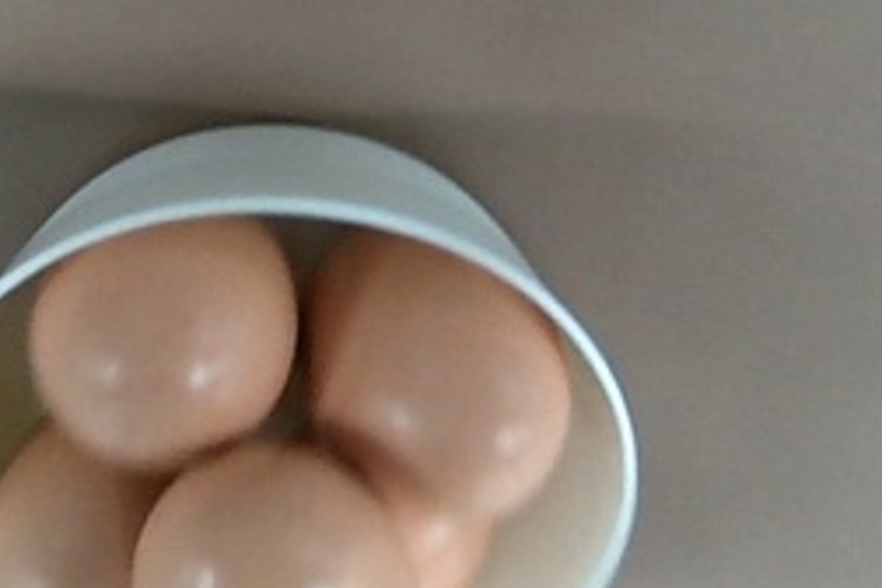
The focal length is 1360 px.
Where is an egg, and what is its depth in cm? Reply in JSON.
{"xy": [162, 334], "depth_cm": 19.3}
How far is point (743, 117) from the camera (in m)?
0.23
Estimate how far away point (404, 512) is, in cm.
21.1
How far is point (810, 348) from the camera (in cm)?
25.8
